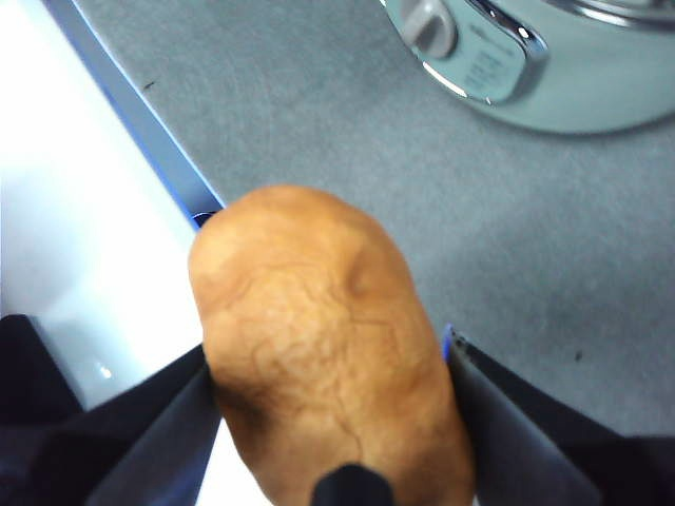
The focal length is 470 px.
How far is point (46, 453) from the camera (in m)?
0.06
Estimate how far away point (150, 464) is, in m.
0.08
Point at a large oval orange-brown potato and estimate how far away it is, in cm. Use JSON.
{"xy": [331, 378], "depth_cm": 8.8}
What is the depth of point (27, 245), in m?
0.33
